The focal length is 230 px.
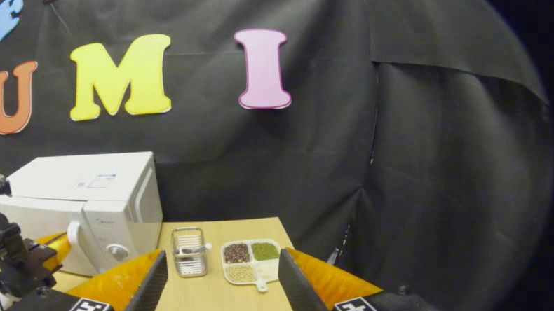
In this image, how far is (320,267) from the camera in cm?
11.5

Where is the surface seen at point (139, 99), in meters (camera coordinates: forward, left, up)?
(0.579, 0.411, 0.206)

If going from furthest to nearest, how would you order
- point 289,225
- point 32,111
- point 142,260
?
point 289,225 → point 32,111 → point 142,260

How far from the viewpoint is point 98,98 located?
52.5 centimetres

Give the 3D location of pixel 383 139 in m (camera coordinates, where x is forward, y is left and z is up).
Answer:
(0.808, -0.425, 0.073)

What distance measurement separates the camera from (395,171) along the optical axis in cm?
75.7

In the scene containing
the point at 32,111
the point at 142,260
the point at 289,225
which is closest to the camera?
the point at 142,260

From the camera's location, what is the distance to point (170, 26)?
1.794 ft

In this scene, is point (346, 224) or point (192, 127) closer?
point (192, 127)

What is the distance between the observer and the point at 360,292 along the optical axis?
8.5 cm

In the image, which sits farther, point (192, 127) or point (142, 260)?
point (192, 127)

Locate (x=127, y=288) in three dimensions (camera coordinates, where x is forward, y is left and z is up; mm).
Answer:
(71, 65, -73)

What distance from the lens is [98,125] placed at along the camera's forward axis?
0.541 metres

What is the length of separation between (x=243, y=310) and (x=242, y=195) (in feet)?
1.542

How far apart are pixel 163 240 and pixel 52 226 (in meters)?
0.327

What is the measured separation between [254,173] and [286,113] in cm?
25.4

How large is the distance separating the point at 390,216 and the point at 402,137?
1.083 feet

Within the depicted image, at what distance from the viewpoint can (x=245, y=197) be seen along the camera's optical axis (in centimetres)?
77.4

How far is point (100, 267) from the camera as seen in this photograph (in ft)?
1.003

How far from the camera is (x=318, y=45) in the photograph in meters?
0.704

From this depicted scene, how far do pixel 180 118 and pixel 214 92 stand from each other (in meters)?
0.137

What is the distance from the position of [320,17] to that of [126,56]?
689mm
